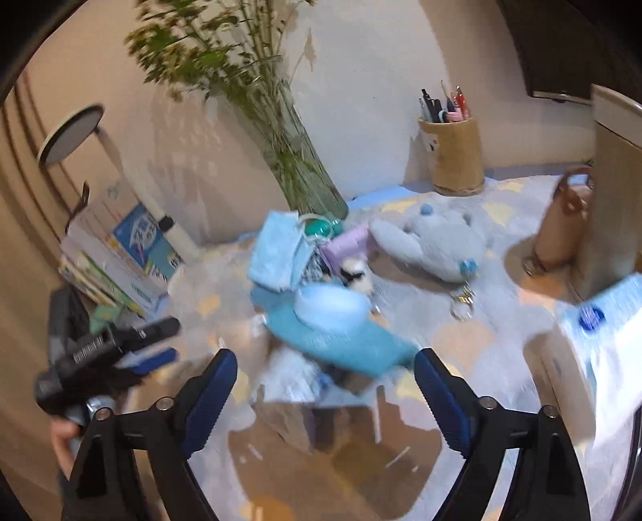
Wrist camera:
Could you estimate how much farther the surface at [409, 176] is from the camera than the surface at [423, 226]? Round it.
16 cm.

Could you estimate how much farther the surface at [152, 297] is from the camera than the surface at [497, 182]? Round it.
18 cm.

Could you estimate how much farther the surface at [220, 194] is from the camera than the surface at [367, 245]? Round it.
18 cm.

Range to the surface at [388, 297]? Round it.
25 cm.

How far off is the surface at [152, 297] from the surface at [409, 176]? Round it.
60 cm.

